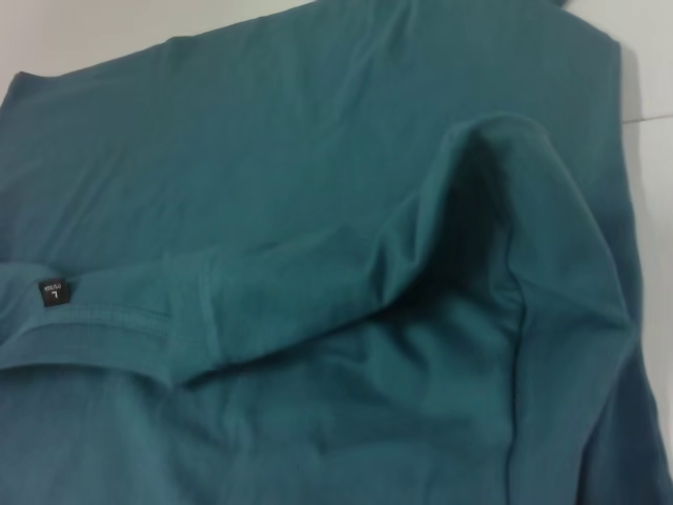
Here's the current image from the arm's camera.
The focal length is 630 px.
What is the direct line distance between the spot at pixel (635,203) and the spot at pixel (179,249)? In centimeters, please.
24.6 cm.
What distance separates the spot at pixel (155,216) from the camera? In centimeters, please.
41.0 cm.
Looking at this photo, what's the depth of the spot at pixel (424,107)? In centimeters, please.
38.1 cm.
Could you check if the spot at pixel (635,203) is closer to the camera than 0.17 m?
No.
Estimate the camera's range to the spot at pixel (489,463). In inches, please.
8.9 in.
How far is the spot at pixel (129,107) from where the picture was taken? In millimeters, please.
523 mm.
